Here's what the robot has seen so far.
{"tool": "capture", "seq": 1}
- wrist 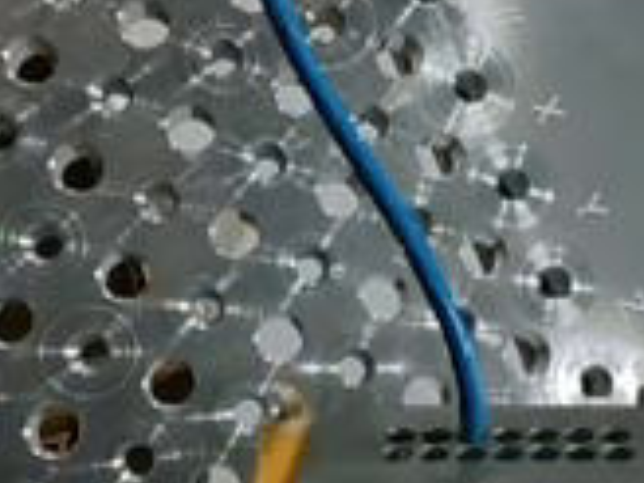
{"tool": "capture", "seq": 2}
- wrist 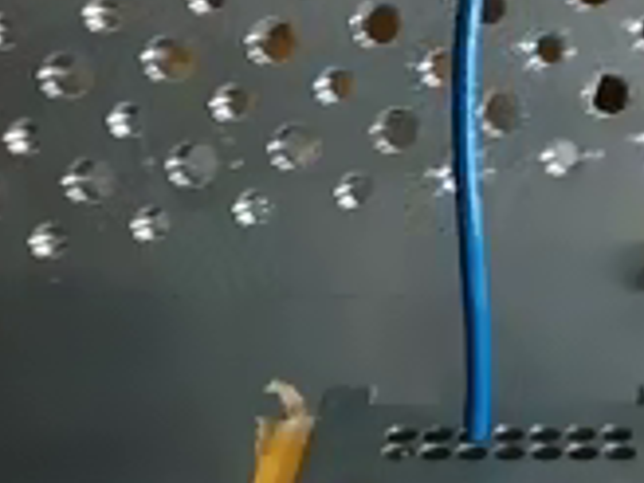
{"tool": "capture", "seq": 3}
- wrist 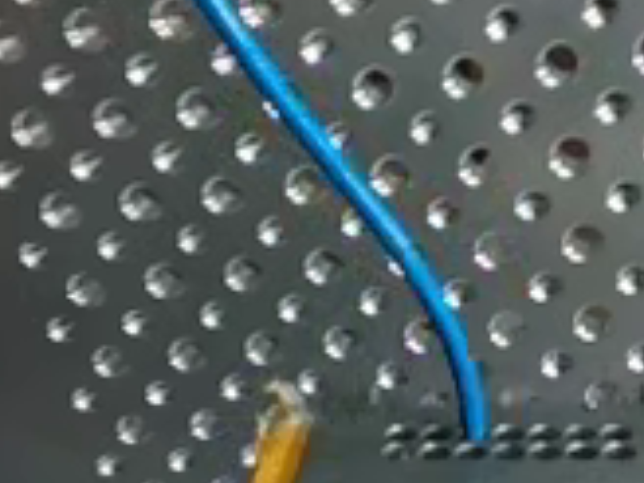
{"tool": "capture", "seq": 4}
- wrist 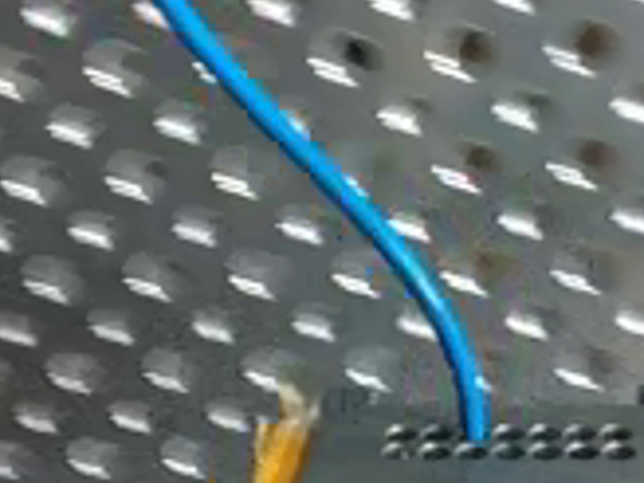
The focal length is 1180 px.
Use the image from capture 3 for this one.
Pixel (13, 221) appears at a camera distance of 29.3 centimeters.
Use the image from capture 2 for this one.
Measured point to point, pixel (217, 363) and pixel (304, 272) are 2.5 centimeters apart.
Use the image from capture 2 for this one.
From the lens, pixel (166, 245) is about 23.3 centimeters away.
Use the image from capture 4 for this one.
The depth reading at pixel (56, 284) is 23.6 centimeters.
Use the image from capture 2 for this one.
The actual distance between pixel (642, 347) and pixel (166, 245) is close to 9.3 centimeters.
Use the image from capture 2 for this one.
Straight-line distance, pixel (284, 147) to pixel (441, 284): 3.9 centimeters.
